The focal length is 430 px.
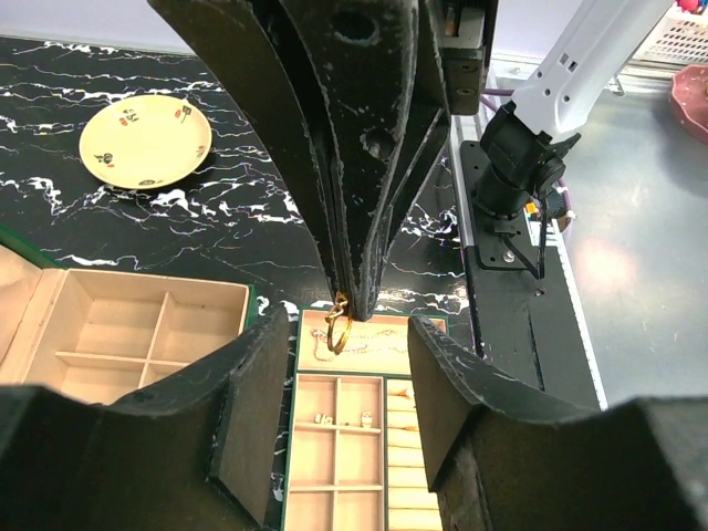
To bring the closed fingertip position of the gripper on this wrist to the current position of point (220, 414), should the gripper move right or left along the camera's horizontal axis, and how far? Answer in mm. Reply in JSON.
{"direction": "left", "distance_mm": 21}

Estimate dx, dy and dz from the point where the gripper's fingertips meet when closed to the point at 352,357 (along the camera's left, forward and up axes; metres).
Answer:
(0.001, 0.290, -0.070)

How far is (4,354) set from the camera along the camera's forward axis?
0.348 metres

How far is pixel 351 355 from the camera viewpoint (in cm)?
43.9

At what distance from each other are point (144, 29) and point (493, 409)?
75.5cm

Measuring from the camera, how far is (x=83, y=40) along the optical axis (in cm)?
61.5

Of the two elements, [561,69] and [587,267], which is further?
[587,267]

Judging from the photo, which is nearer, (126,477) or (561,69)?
(126,477)

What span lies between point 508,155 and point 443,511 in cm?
41.2

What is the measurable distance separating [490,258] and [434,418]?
43.3 centimetres

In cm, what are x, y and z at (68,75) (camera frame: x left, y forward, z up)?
(39.0, 57.9, 26.3)

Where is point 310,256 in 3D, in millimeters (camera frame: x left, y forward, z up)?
(52, 493, 15)

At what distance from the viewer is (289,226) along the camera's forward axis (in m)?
0.508

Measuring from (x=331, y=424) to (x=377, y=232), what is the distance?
1.029 feet

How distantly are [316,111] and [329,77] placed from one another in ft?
0.058

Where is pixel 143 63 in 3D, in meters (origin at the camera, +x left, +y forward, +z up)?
(0.302, 0.607, 0.293)

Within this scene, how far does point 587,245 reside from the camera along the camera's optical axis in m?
0.546

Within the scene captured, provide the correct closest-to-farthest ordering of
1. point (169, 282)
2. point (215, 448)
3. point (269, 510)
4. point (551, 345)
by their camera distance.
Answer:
point (215, 448)
point (269, 510)
point (169, 282)
point (551, 345)

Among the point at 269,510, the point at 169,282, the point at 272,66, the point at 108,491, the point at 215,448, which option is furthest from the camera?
the point at 169,282

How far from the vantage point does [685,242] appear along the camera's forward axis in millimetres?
567

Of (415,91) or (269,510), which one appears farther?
(269,510)

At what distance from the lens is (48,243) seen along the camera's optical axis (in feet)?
1.514

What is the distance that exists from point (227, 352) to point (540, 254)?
47.6cm

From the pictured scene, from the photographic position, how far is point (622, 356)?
477 mm

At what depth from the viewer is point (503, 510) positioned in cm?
6.4

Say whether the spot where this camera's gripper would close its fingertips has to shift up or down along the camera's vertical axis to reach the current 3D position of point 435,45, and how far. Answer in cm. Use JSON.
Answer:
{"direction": "up", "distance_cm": 7.0}

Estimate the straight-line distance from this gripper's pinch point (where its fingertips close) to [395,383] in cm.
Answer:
28.4
